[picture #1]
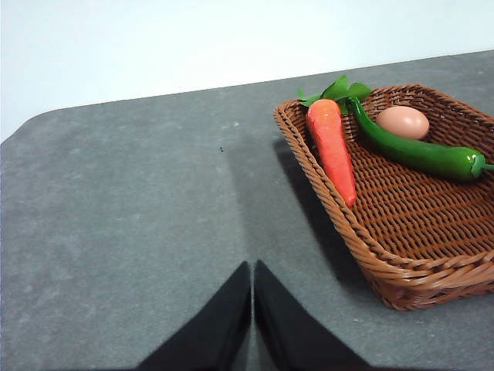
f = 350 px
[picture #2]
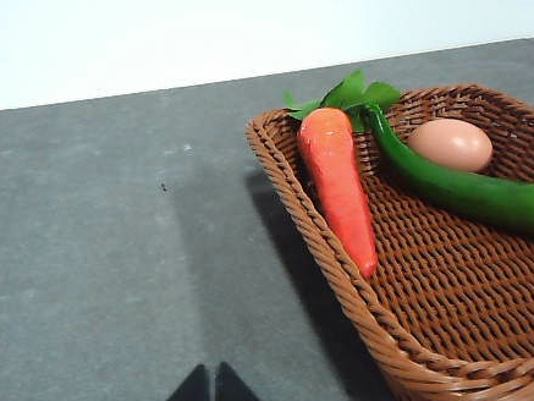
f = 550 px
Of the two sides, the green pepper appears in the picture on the right.
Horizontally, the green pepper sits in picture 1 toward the right.
